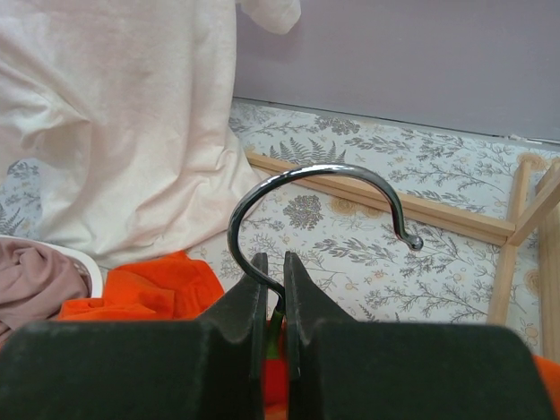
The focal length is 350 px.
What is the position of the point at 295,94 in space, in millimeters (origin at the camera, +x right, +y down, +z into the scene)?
(28, -215, 659)

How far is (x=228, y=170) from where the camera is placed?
50.7 cm

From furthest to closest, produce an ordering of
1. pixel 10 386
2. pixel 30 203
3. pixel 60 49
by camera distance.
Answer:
pixel 30 203 → pixel 60 49 → pixel 10 386

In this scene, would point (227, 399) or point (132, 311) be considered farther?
point (132, 311)

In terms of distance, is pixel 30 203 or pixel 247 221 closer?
pixel 247 221

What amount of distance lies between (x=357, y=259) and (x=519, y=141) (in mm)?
346

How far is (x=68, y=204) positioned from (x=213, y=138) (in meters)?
0.215

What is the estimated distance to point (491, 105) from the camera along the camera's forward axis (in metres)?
0.551

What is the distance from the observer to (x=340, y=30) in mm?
539

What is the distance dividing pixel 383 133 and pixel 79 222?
492 mm

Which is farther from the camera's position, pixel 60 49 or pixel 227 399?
pixel 60 49

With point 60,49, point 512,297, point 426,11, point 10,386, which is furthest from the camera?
point 426,11

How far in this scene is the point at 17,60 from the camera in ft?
1.094

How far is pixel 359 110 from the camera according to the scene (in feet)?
2.092

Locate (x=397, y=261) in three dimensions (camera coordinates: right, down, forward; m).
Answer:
(0.152, 0.067, 0.455)

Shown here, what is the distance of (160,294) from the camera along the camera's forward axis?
0.396 meters

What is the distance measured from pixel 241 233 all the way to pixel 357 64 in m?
0.332

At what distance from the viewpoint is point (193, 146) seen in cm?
49.2

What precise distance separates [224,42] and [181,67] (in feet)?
0.251

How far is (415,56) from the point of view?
0.533 metres

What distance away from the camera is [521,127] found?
562 millimetres

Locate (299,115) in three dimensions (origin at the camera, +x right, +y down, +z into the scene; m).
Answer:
(0.035, -0.169, 0.638)

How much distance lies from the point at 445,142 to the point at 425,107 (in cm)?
7.3
